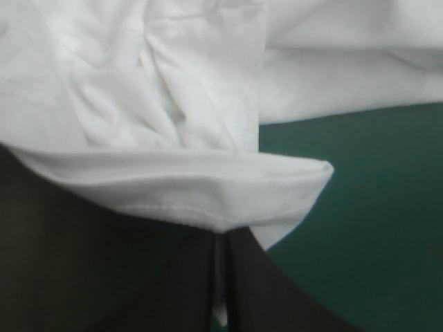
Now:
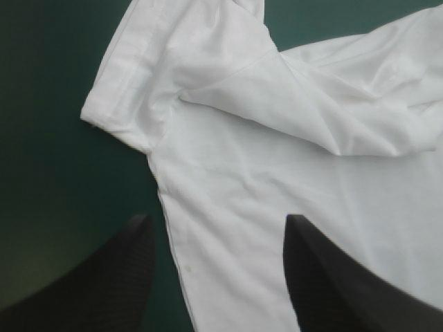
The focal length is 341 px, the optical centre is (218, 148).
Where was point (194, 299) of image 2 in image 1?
out of view
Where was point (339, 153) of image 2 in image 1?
out of view
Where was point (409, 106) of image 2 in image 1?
out of view
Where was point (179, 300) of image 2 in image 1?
out of view
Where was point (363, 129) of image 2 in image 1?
out of view
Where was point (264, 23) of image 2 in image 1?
out of view
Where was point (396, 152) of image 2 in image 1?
out of view
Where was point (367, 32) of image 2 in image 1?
out of view
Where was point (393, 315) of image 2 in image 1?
on the gripper
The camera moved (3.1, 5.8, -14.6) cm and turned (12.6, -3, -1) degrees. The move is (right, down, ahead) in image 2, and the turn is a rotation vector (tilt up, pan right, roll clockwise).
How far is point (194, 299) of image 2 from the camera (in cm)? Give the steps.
Same point in image 1: out of view, so can't triangulate
Estimated depth ≈ 28.0 cm
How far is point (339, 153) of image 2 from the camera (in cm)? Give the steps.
Same point in image 1: out of view, so can't triangulate
Estimated depth ≈ 31.3 cm
